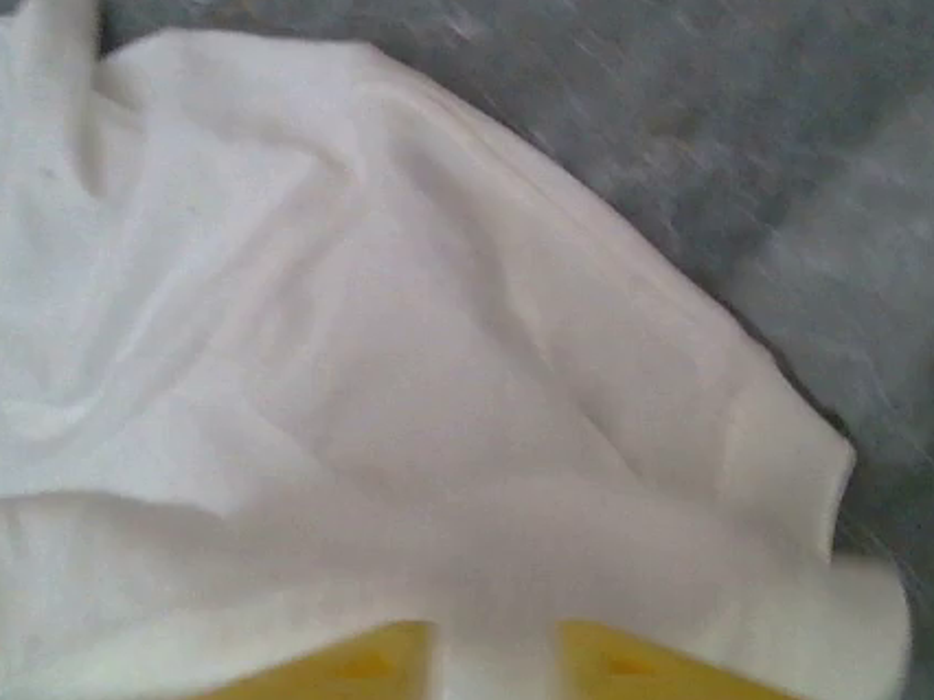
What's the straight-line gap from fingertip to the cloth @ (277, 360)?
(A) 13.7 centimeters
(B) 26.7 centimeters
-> A
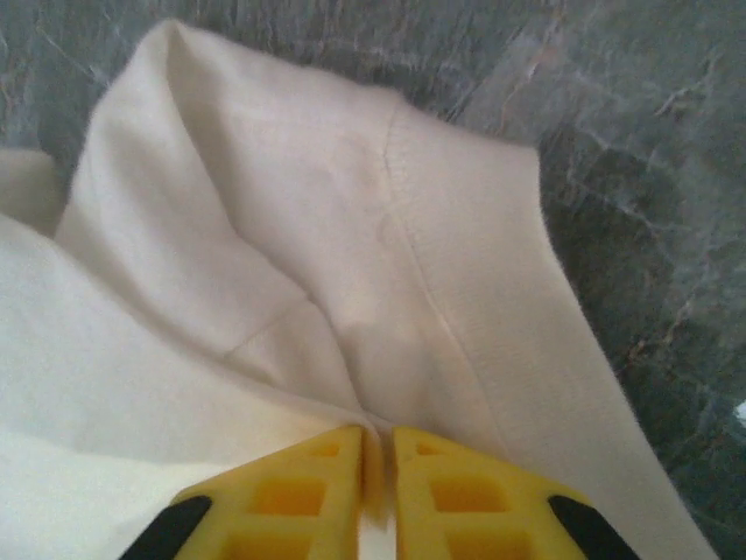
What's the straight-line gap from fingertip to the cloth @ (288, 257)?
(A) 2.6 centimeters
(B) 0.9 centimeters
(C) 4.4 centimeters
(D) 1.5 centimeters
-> C
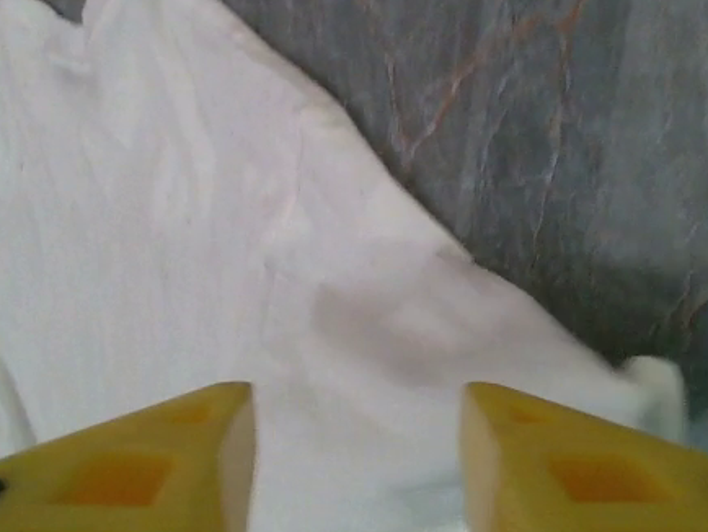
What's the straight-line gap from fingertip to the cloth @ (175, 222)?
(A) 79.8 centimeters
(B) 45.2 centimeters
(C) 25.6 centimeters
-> C
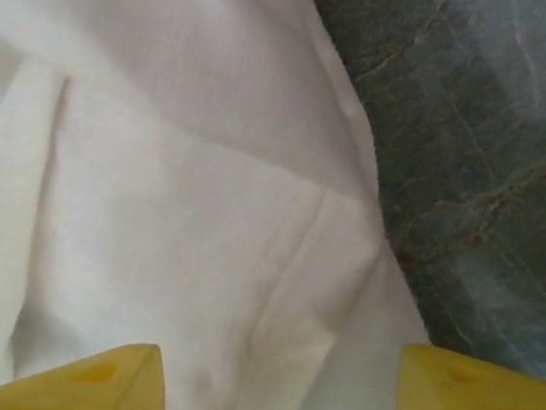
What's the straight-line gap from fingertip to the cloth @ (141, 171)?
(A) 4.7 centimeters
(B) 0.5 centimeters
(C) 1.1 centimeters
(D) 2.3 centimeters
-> A
